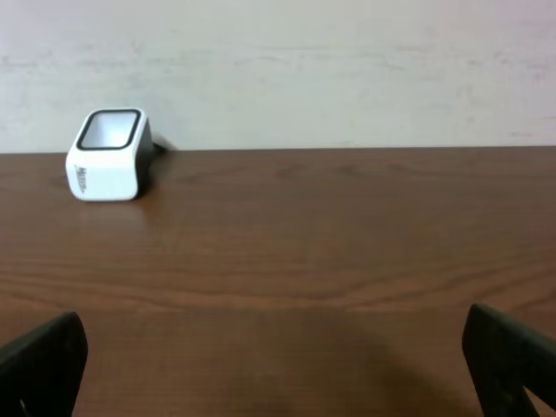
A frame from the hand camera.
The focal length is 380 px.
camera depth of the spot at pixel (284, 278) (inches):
13.8
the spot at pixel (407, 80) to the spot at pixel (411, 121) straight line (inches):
2.5
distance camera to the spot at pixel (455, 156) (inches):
22.4
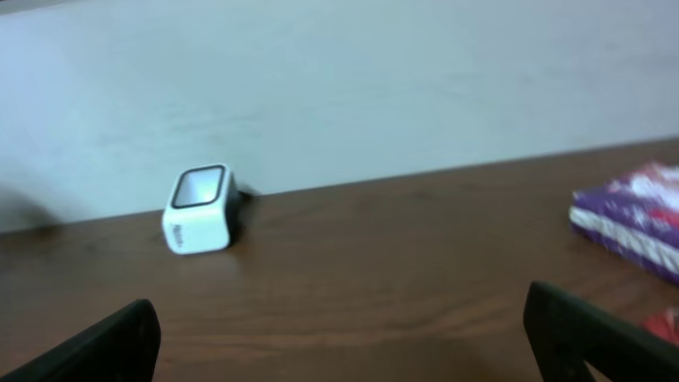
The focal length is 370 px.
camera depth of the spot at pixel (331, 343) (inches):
13.0
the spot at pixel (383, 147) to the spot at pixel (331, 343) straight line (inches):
14.1
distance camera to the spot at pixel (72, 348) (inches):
2.8
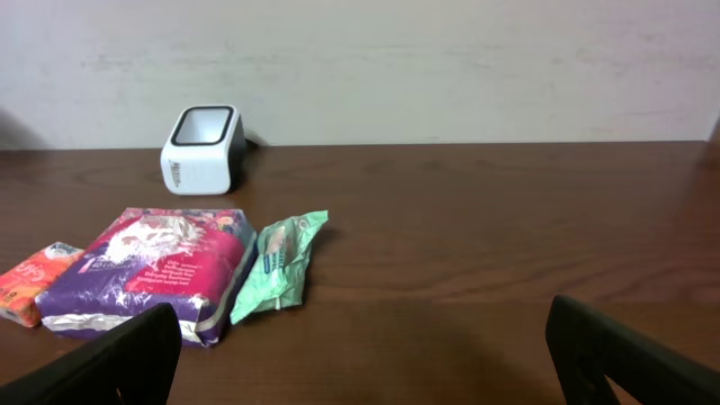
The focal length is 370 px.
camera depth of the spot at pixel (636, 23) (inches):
19.6
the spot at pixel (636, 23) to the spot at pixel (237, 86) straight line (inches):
22.7
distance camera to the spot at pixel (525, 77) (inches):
21.3
